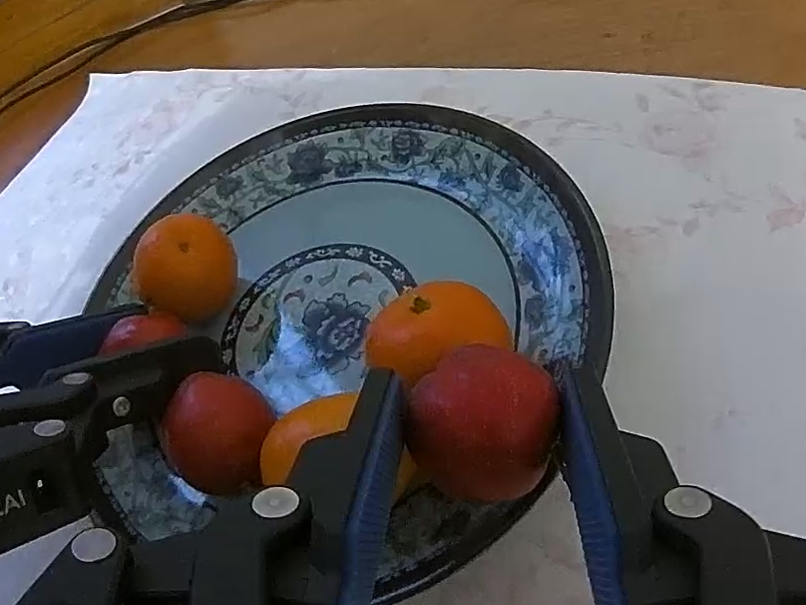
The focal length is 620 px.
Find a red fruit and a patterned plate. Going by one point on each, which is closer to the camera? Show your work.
Red fruit: pixel (482, 416), depth ≈ 10.6 cm
Patterned plate: pixel (343, 210), depth ≈ 21.1 cm
Compare the depths: 10.6 < 21.1
Answer: red fruit
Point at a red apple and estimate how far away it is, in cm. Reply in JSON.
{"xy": [155, 326], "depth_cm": 15.7}
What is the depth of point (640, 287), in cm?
17.6
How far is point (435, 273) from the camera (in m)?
0.185
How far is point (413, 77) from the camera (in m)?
0.280
